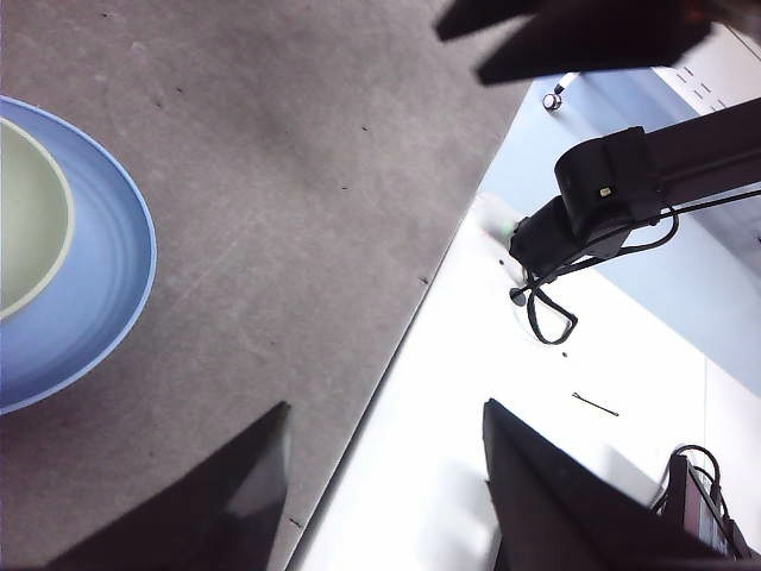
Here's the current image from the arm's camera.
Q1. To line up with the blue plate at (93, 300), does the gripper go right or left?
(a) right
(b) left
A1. (b)

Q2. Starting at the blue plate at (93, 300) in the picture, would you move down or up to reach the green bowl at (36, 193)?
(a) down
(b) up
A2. (b)

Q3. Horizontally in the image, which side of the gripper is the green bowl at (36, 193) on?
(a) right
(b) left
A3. (b)

